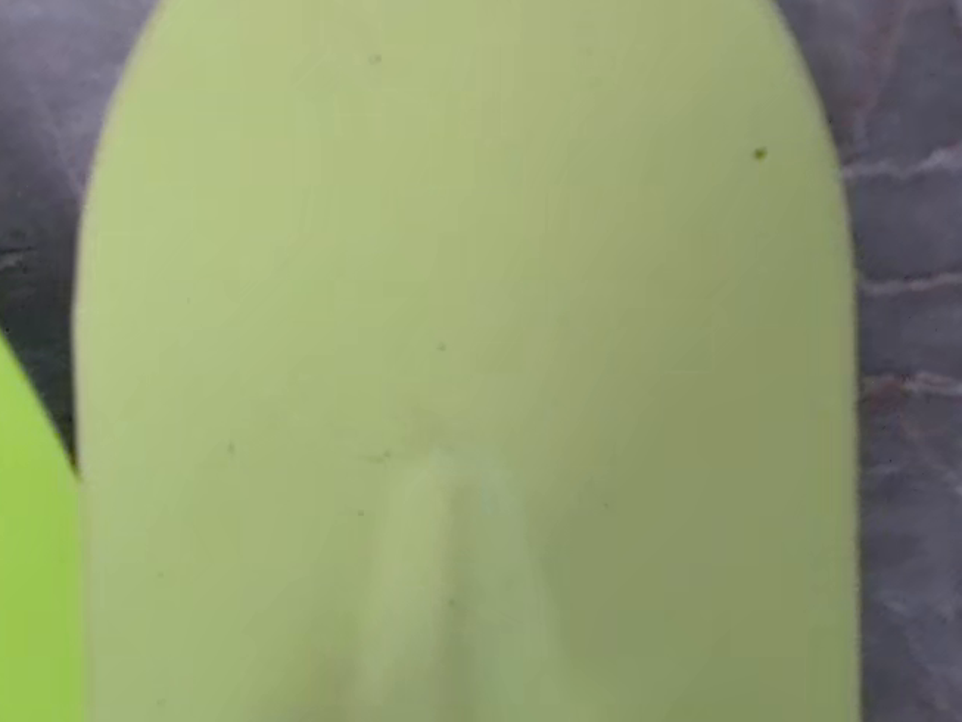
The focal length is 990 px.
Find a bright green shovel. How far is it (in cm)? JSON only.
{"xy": [463, 267], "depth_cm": 9.8}
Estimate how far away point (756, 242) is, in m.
0.090
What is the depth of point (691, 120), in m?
0.091
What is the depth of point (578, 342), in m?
0.095
